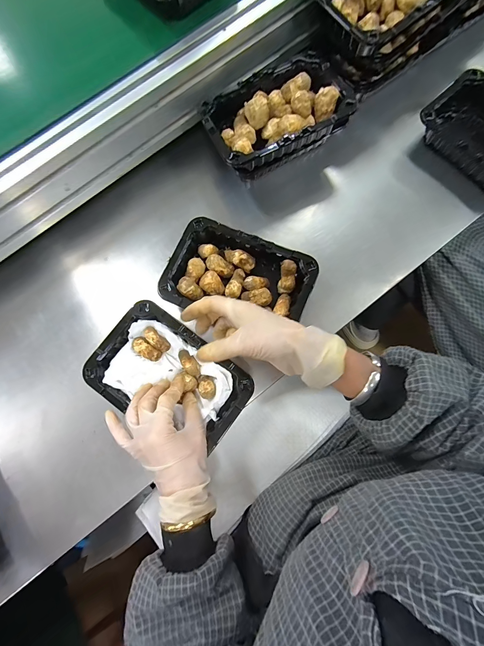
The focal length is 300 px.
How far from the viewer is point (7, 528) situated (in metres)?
0.378

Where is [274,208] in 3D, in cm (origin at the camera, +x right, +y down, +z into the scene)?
(5.2, -18.4, 47.5)

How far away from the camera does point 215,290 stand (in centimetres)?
40.0

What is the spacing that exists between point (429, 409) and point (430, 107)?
0.428 metres

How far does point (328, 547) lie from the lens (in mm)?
227

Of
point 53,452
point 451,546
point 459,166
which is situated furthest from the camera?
point 459,166

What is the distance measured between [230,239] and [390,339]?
25.81 inches

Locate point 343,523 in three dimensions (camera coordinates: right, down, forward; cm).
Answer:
(7.9, 15.7, 23.0)

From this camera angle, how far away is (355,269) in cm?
43.1

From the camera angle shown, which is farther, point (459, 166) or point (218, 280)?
point (459, 166)

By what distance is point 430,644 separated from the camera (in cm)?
12.8

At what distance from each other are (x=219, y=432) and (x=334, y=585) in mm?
180

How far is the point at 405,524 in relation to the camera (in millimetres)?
178

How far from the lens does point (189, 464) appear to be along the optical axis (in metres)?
0.311

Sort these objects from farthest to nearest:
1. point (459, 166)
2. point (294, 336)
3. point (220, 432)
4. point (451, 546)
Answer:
point (459, 166) → point (220, 432) → point (294, 336) → point (451, 546)

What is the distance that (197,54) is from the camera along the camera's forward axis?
38.5cm

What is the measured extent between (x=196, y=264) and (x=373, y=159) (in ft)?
1.060

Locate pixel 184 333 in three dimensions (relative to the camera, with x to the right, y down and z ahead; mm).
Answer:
(-72, 13, 370)

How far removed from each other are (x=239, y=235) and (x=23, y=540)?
0.478 metres

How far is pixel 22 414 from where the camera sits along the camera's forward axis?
404 millimetres

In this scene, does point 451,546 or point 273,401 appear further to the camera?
point 273,401

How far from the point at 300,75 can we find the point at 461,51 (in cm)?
33.5
